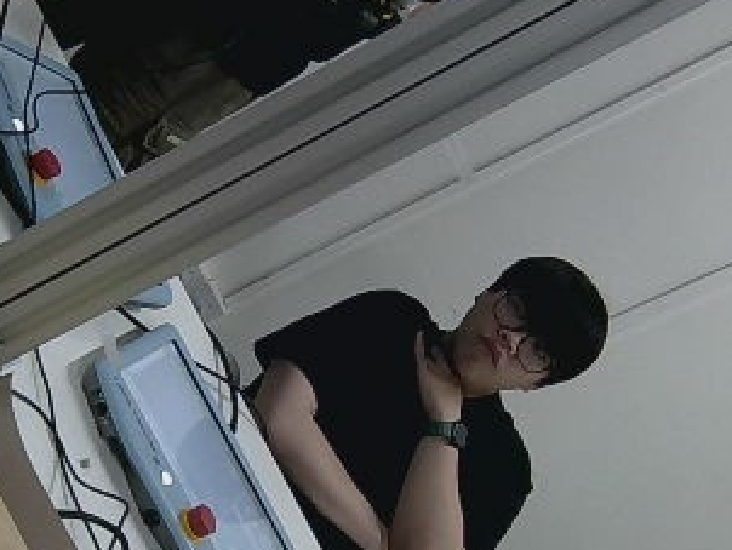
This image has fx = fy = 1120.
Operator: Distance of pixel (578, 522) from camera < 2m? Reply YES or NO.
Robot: NO
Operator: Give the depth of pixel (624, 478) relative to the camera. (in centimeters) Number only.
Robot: 257.1
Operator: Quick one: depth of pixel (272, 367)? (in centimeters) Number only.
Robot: 169.5
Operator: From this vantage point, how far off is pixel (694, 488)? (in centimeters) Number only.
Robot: 255.0
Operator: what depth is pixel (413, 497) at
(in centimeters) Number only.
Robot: 164.7
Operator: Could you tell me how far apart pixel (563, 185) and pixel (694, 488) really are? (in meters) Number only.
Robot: 0.744
